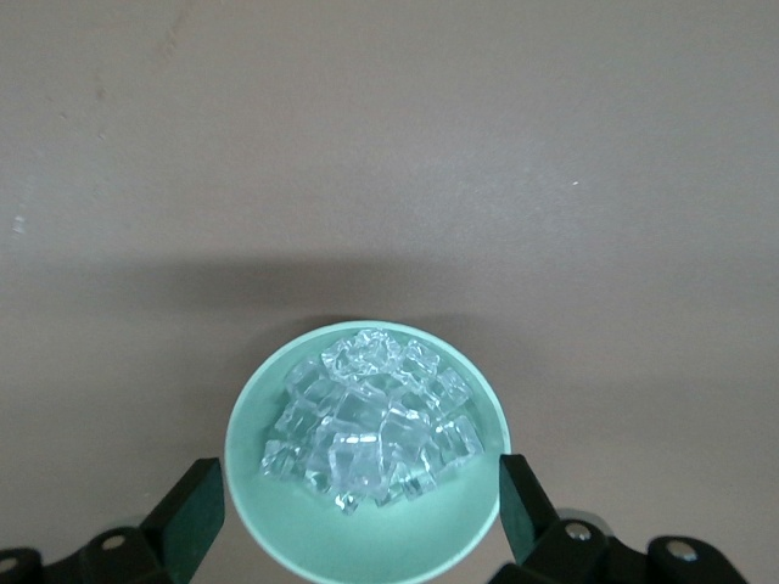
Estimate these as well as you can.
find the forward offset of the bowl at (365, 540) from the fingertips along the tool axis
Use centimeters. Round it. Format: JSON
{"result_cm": 7}
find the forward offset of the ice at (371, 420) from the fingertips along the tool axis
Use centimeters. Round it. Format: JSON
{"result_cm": 7}
